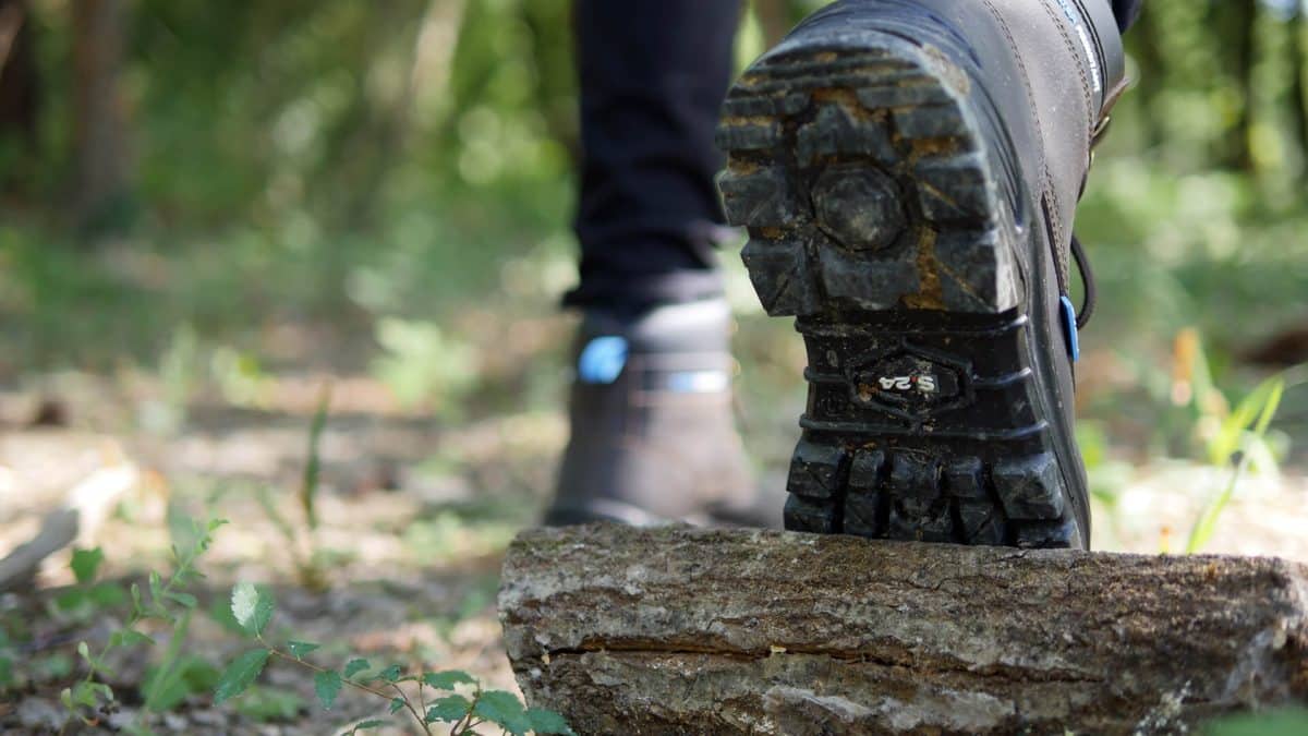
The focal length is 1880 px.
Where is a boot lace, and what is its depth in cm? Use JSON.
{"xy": [1086, 281], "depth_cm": 101.8}
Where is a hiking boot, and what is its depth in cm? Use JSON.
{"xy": [656, 423], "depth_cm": 122.6}
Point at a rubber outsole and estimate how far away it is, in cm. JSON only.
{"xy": [895, 298], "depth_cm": 86.1}
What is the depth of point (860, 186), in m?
0.85
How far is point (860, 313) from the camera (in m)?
0.89
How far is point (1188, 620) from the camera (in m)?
0.83
